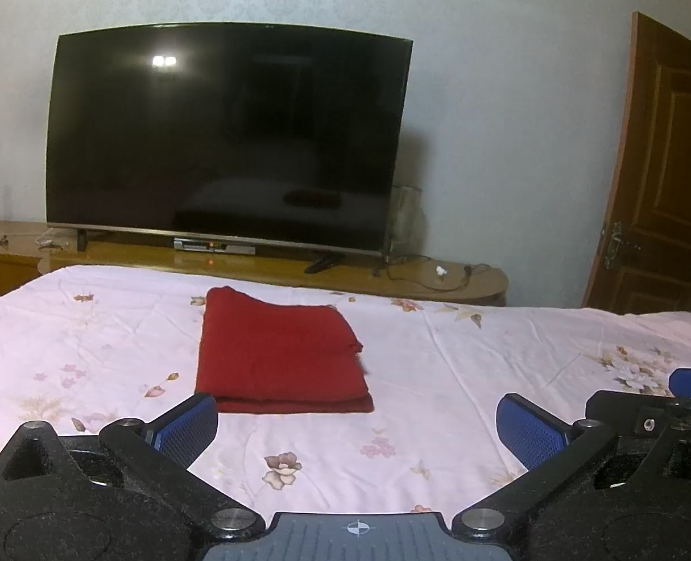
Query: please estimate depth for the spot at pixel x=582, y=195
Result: 1.57 m, roughly.
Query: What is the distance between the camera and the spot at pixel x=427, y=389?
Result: It's about 0.60 m away.
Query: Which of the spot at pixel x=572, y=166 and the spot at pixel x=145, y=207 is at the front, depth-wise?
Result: The spot at pixel x=145, y=207 is closest.
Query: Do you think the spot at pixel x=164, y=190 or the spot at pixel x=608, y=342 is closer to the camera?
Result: Should be the spot at pixel x=608, y=342.
